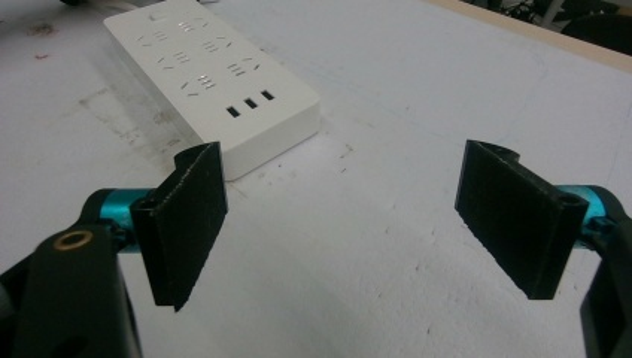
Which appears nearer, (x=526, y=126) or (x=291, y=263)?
(x=291, y=263)

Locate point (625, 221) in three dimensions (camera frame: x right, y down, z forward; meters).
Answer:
(0.070, 0.010, 0.073)

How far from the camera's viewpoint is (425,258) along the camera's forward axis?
0.187 meters

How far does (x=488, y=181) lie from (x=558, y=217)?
2.6cm

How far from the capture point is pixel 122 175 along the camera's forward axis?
220mm

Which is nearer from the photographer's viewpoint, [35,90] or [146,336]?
[146,336]

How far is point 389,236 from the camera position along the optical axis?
19.5 centimetres

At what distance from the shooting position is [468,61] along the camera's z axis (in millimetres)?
312

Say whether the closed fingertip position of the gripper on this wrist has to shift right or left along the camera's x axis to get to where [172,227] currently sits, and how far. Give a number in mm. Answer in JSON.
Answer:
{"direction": "left", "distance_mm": 42}

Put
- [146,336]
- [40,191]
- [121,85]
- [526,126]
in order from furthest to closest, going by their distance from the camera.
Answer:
[121,85] > [526,126] > [40,191] > [146,336]

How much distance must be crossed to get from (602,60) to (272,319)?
1.300 ft

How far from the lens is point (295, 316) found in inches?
6.52

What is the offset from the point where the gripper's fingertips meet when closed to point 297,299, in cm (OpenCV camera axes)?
(-1.8, 5.7, 5.9)

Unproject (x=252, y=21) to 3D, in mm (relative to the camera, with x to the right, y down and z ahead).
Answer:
(-69, -172, 354)

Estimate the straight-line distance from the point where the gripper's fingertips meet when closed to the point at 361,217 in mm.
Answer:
95

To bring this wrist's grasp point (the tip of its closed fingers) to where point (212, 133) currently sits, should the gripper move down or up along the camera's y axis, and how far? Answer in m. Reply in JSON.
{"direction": "up", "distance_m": 0.035}

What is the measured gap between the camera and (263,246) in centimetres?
18.9

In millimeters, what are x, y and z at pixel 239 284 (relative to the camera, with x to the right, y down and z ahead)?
(-41, 57, 176)

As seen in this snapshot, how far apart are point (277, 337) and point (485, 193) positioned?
0.120 meters

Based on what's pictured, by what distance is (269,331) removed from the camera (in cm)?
16.1

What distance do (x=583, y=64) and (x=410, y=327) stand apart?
31.9 centimetres

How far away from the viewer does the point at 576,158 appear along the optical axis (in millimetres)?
237

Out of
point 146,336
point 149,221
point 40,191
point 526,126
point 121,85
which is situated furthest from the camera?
point 121,85

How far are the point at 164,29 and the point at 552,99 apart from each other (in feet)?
1.129

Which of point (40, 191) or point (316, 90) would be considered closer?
point (40, 191)

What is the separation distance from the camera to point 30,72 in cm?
29.2

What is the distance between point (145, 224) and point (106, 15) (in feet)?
1.305
